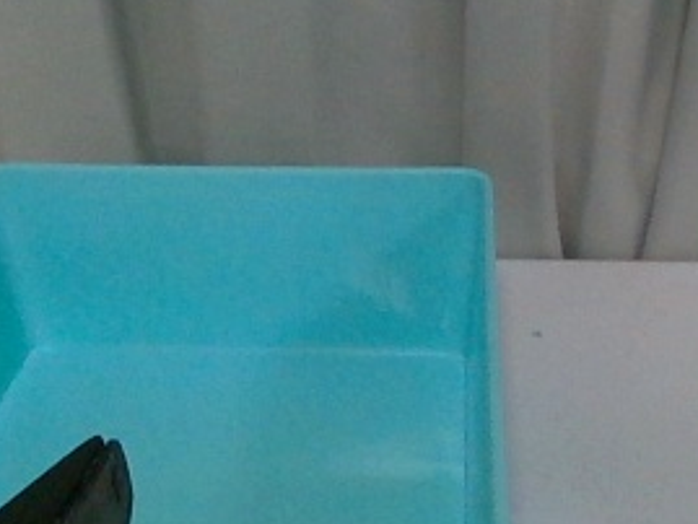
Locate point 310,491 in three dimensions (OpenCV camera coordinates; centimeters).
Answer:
(-1.6, 9.8, 45.1)

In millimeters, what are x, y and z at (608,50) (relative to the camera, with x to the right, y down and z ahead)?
(132, -107, 513)

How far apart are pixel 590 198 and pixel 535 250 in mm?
44

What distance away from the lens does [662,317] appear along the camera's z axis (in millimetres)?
549

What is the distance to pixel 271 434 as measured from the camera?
0.483 m

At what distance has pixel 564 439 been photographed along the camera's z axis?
0.475m

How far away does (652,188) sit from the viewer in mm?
569

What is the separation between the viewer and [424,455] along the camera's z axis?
1.531 feet

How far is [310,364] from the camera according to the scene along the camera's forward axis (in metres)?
0.523

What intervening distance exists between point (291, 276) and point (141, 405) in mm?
94

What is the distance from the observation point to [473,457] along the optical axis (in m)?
0.453

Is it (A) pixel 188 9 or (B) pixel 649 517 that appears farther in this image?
(A) pixel 188 9

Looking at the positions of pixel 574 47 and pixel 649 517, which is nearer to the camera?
pixel 649 517

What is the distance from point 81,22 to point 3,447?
0.208 metres

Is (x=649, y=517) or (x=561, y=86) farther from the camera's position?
(x=561, y=86)

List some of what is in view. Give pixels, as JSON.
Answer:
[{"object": "blue-green box", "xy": [229, 224]}]

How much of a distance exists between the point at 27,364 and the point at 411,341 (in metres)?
0.193

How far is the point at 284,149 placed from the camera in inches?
22.13
